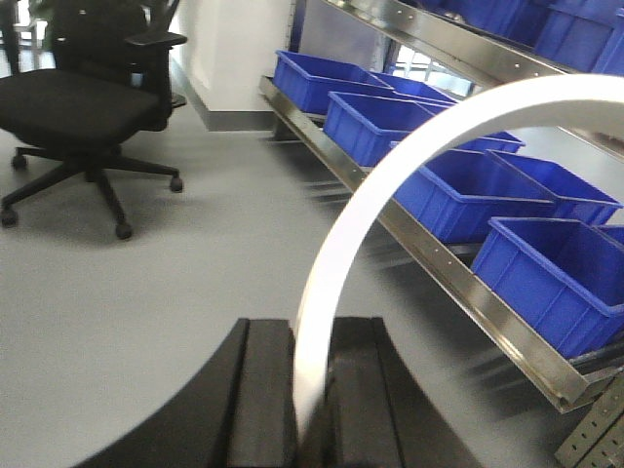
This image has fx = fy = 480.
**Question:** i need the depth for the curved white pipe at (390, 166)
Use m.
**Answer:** 0.11 m

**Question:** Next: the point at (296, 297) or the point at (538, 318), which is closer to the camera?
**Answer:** The point at (538, 318)

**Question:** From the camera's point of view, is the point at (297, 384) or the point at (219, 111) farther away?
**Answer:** The point at (219, 111)

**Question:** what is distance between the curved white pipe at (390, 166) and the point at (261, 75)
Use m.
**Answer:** 2.47 m

